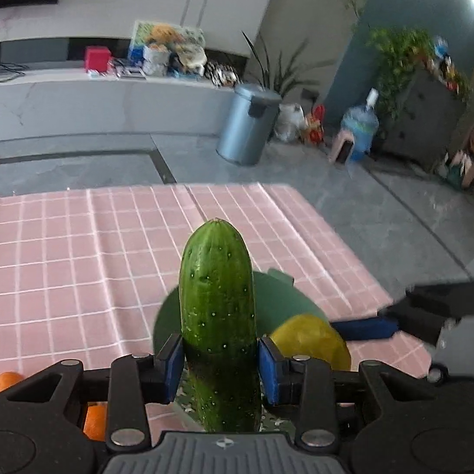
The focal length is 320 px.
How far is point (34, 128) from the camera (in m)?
1.299
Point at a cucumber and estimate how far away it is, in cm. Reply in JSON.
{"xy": [217, 306], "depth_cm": 12.8}
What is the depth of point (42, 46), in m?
1.215
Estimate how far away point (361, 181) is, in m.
1.877
